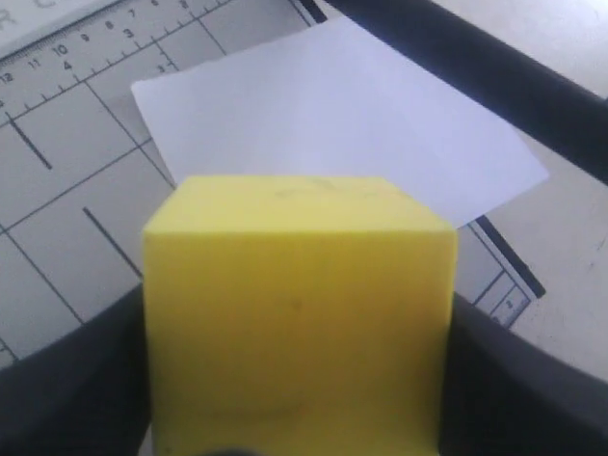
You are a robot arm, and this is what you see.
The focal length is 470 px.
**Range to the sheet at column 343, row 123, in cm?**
19.7

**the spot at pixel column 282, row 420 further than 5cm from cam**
yep

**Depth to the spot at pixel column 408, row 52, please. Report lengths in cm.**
17.6

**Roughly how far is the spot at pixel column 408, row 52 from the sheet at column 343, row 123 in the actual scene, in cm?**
3.8

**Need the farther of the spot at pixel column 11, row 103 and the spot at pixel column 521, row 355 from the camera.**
spot at pixel column 11, row 103

